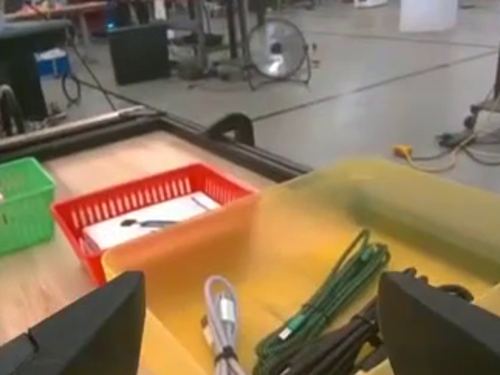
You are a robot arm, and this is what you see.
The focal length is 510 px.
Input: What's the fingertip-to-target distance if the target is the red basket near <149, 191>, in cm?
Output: 38 cm.
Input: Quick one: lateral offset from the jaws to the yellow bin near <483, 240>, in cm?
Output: 18 cm to the right.
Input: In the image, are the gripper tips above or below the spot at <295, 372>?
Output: Above.
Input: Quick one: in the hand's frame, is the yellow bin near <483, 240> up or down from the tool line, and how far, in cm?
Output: 10 cm down.
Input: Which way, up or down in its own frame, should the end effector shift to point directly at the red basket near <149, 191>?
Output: Down.
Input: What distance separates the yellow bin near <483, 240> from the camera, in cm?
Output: 37 cm.
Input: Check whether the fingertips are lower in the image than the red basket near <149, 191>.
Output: Yes.
